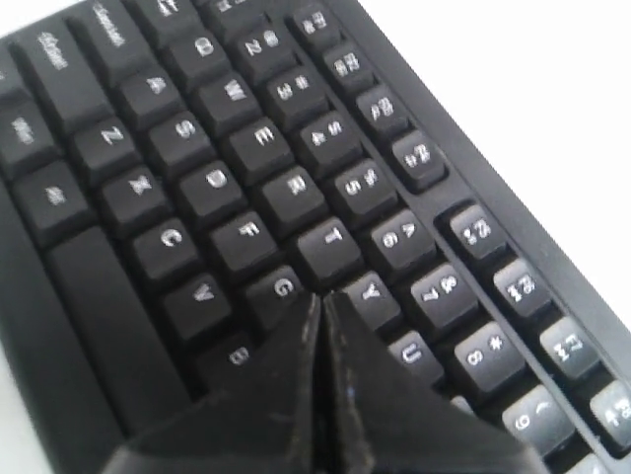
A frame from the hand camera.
Let me know the depth of point (175, 220). I need it in millimeters. Roughly is fine. Just the number. -> 137
In this picture, how far from the camera is point (213, 109), in millimeters? Roughly is fine. Just the number. -> 149
What depth does the camera see point (391, 19) at, in millimeters? Roughly is fine. Just the number. -> 192
Is point (366, 304) nearer the camera than point (561, 158), or is it the reverse? -> point (366, 304)
how far away is point (537, 45) from the camera in this shot
I need it in millimeters. Roughly is fine. Just the number. -> 192
What's the range from the camera to point (603, 68), in millimeters? Roughly is fine. Just the number. -> 191
How far apart, point to point, are point (213, 109) and point (175, 220), in millimeters? Roughly is fine. Just the number. -> 37
